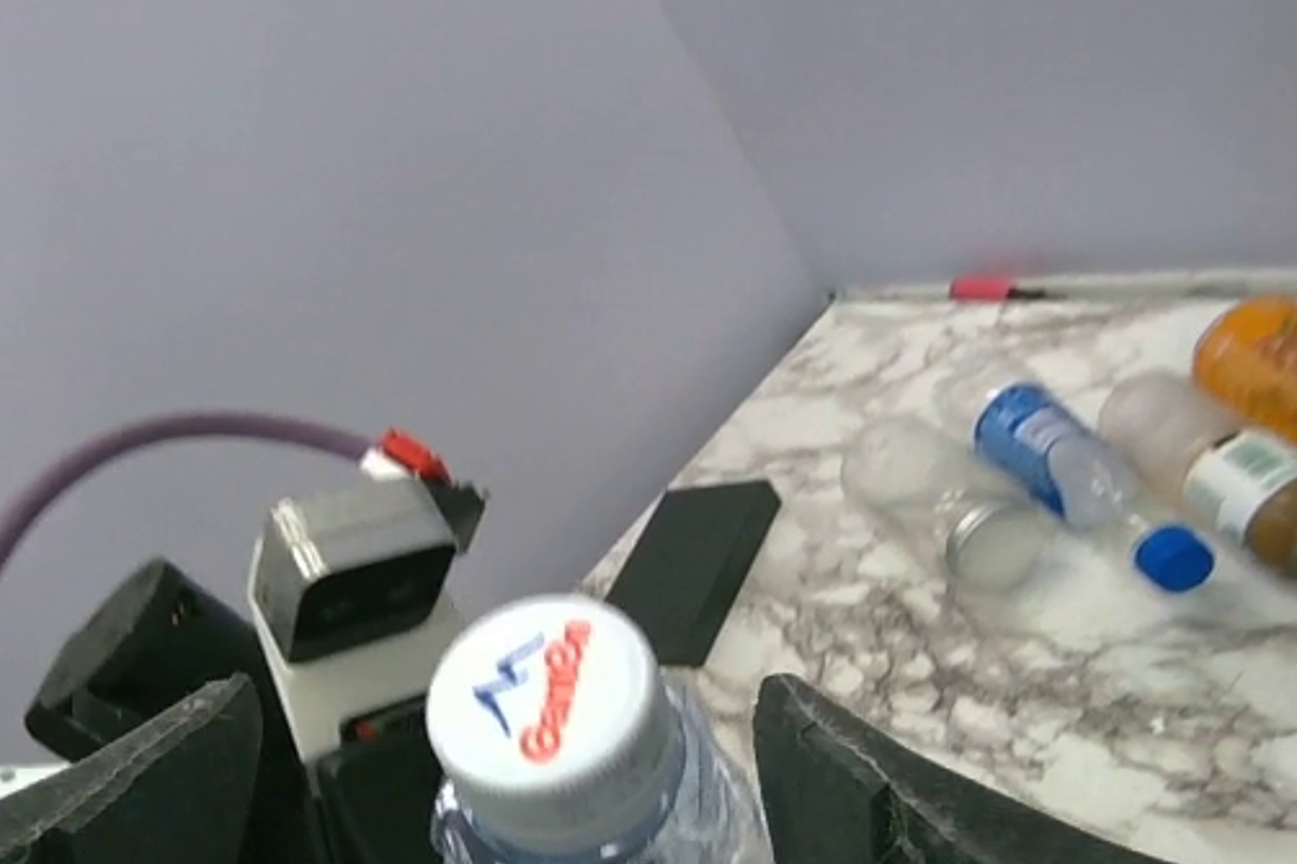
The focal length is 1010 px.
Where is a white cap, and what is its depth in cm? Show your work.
Position in the image: (547, 705)
Opposite edges: (449, 779), (659, 674)
Span in pixels = √((659 − 449)² + (779 − 674)²) = 235 px
True span ≈ 3.4 cm
Depth = focal length × true span ÷ span in pixels = 1010 × 3.4 ÷ 235 = 14.6 cm
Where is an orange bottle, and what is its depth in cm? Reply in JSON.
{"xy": [1269, 357], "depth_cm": 50.5}
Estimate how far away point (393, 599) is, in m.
0.246
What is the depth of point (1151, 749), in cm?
46.6
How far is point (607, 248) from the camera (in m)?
0.854
